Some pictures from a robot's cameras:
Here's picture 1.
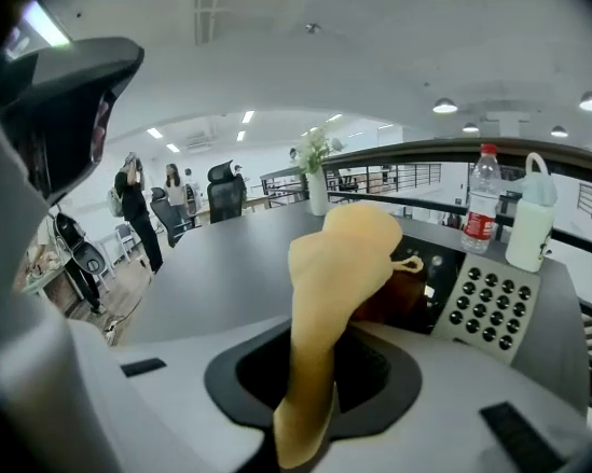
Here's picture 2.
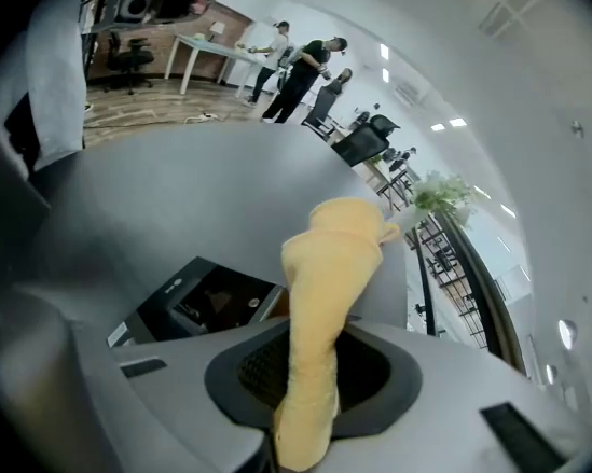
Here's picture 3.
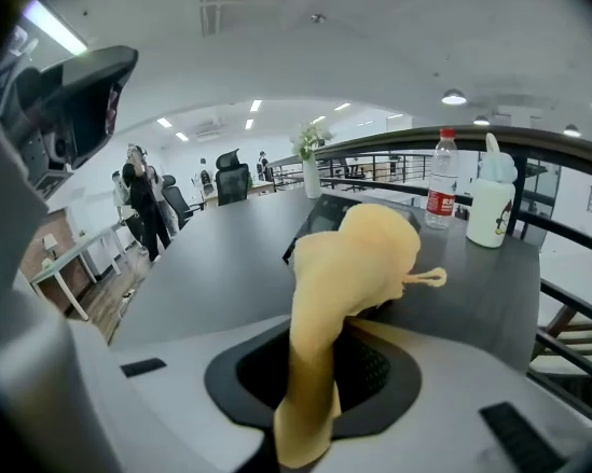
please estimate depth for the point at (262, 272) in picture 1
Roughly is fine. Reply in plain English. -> Somewhere near 0.3 m.
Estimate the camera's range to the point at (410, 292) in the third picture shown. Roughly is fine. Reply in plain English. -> I'd estimate 0.2 m.
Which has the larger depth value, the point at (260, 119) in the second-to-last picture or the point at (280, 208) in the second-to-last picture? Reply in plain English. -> The more distant is the point at (260, 119) in the second-to-last picture.
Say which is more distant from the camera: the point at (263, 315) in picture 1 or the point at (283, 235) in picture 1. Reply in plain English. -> The point at (283, 235) in picture 1 lies farther out.
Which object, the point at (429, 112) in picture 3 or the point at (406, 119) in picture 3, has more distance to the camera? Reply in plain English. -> The point at (406, 119) in picture 3 is farther.
